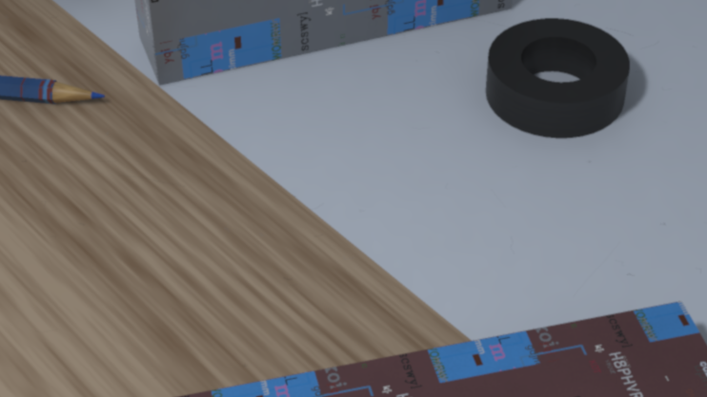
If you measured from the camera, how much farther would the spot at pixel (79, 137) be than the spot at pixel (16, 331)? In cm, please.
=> 8.0
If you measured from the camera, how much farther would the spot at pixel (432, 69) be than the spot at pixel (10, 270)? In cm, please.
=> 9.4
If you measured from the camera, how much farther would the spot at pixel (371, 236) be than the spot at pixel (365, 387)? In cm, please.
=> 8.3
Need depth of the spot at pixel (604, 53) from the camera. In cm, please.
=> 60.5
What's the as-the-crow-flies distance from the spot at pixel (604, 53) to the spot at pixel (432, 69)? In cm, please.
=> 7.6
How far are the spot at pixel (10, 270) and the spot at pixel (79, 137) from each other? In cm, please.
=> 8.0
